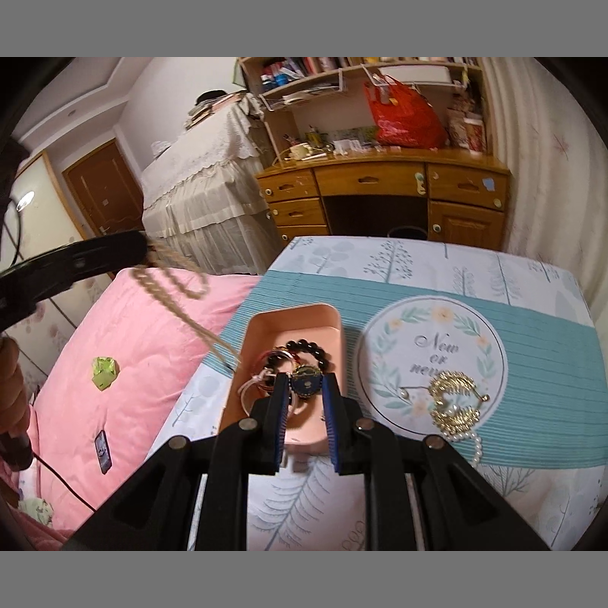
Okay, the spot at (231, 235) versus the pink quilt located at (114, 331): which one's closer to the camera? The pink quilt located at (114, 331).
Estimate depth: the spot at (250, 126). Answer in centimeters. 94.3 cm.
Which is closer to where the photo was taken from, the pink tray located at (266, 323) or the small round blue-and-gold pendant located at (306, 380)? The small round blue-and-gold pendant.
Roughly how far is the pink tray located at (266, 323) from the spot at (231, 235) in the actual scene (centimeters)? 120.0 cm.
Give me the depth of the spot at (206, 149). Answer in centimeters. 106.7 cm.
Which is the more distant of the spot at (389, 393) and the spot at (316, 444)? The spot at (389, 393).
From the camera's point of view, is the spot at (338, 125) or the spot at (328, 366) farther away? The spot at (338, 125).
